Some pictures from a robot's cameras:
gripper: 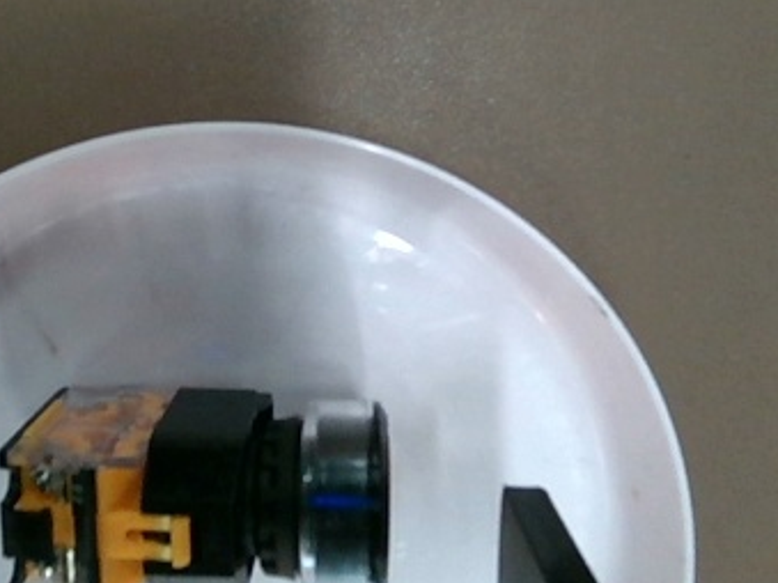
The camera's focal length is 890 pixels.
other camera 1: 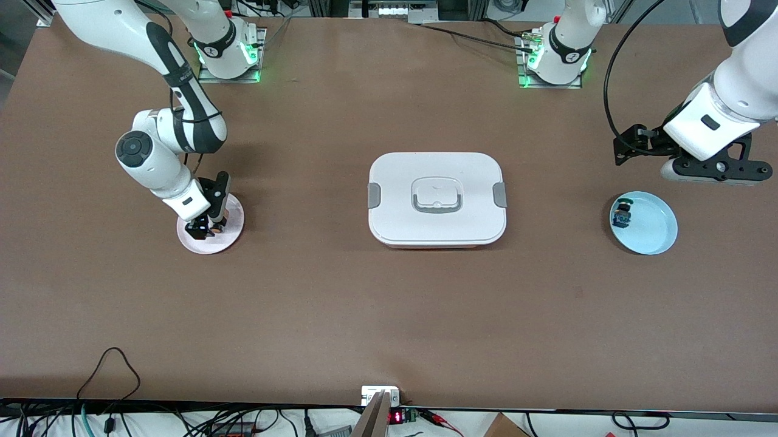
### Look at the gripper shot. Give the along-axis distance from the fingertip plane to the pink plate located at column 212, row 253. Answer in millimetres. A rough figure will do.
18

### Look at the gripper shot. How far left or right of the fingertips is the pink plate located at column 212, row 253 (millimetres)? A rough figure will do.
8 left

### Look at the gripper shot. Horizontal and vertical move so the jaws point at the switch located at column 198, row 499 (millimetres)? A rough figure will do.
7 left and 8 up

